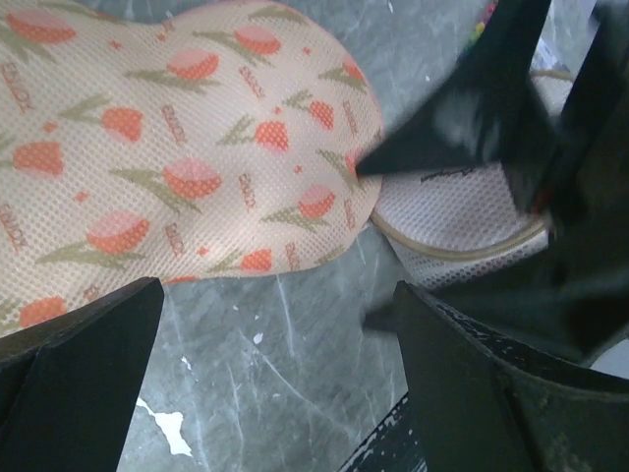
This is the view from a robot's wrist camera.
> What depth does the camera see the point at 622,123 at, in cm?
13.7 centimeters
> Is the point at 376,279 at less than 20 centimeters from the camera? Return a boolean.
false
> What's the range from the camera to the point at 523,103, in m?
0.201 meters
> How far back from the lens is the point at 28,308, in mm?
189 millimeters
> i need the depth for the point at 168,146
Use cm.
21.7 centimeters
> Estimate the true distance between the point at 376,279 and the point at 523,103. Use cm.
18.9 centimeters
